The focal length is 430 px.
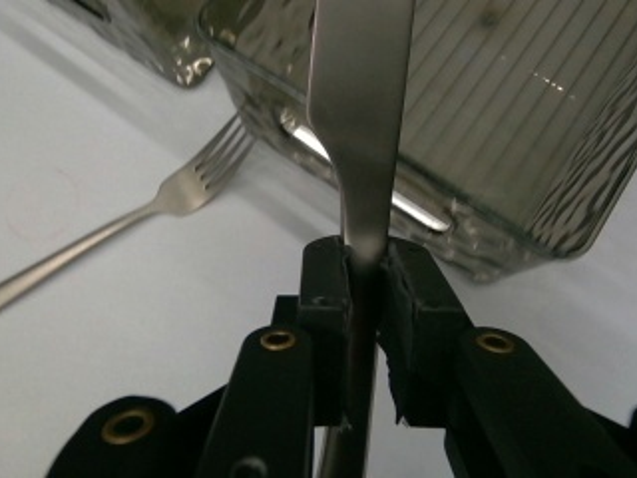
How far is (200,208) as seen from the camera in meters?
0.22

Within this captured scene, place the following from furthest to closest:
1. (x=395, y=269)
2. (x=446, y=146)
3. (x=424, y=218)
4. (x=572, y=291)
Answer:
1. (x=446, y=146)
2. (x=572, y=291)
3. (x=424, y=218)
4. (x=395, y=269)

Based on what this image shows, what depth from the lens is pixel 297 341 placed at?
6.5 centimetres

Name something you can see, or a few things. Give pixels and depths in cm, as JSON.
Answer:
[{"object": "knife", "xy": [359, 110], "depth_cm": 8.2}]

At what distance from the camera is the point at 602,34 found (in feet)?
0.75

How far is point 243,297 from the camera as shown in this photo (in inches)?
8.13

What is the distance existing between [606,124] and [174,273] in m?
0.21

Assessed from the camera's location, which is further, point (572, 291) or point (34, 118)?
point (34, 118)

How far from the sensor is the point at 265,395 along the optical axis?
5.5 centimetres

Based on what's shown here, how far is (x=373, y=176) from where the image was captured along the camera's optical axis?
0.08m

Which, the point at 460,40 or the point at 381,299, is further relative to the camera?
the point at 460,40

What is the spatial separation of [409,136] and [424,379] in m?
0.17

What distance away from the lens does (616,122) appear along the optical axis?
183 millimetres

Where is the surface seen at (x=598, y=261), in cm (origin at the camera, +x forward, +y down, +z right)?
(20.1, 1.1, 13.0)

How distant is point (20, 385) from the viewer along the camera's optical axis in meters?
0.20

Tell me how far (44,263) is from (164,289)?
0.210ft

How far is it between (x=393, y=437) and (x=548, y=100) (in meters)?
0.18

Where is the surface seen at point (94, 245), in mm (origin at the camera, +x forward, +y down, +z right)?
(216, 4, -112)
